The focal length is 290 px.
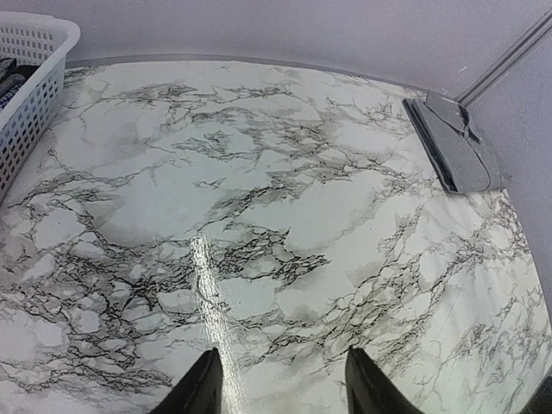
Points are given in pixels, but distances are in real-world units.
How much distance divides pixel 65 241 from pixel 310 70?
439 mm

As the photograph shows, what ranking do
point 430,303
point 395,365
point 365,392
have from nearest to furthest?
point 365,392, point 395,365, point 430,303

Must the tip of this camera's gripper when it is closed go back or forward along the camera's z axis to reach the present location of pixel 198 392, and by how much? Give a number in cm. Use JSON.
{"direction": "back", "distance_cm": 2.7}

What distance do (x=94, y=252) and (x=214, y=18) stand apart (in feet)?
1.131

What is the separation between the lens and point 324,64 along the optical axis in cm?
47.7

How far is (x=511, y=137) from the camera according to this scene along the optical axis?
57.3 cm

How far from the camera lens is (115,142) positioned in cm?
28.9

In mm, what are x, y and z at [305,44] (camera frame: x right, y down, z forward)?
(41, -283, 433)

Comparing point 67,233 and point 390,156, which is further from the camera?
point 390,156

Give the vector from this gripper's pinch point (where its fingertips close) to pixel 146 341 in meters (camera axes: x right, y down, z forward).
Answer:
(-0.122, 0.063, 0.132)

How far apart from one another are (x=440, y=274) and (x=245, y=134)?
332 millimetres

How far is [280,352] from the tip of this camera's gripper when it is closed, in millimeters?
188

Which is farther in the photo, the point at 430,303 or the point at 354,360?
the point at 430,303

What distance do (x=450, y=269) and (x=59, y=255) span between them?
498mm

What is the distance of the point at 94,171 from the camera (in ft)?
0.877

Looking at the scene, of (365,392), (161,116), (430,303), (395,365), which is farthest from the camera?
(430,303)

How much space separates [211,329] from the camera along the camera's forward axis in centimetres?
25.0

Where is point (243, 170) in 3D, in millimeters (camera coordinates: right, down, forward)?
(-43, -49, 330)

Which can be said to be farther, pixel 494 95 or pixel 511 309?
pixel 494 95

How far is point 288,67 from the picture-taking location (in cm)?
44.0

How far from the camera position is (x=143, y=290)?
242mm

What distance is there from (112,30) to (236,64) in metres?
0.197

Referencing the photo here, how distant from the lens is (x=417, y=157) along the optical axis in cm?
45.9

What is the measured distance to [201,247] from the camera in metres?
0.278

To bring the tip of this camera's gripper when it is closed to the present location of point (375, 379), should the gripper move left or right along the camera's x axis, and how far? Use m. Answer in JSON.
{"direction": "right", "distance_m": 0.025}

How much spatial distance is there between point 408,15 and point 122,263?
56.7 cm

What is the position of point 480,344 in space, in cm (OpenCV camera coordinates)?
(31.1, 20.5, 34.9)
